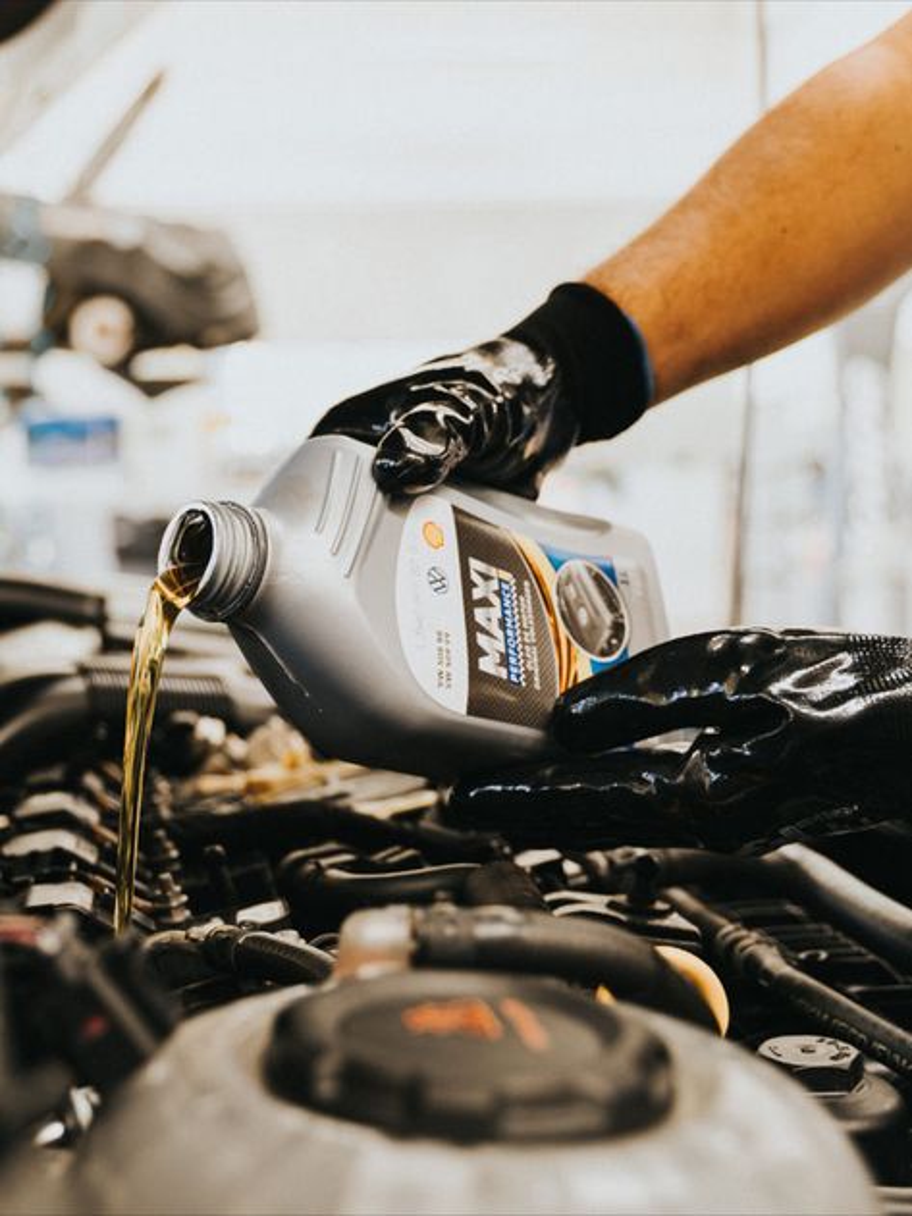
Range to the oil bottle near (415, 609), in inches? About 33 inches
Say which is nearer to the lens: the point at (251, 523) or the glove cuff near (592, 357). The point at (251, 523)
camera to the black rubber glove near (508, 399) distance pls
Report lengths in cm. About 92 centimeters
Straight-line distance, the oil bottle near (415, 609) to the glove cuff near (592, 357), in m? About 0.20 meters
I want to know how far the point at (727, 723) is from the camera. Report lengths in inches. About 32 inches
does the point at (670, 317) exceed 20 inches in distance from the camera Yes
